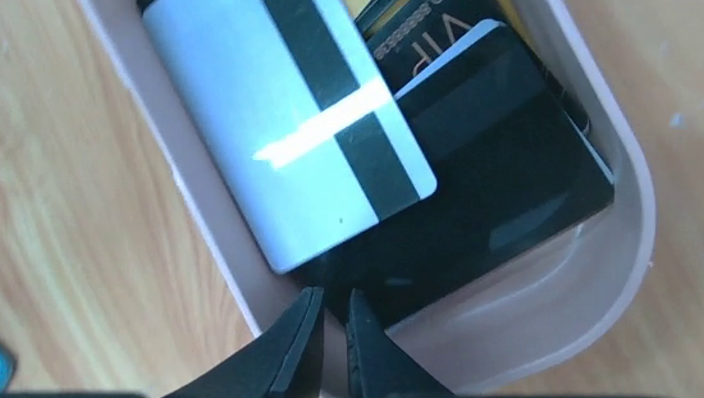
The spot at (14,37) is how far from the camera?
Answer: around 20.6 centimeters
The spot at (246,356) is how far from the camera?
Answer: around 9.6 centimeters
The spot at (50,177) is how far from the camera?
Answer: around 20.9 centimeters
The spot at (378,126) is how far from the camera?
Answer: around 14.2 centimeters
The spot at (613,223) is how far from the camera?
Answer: around 14.2 centimeters
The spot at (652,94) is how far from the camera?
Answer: around 14.9 centimeters
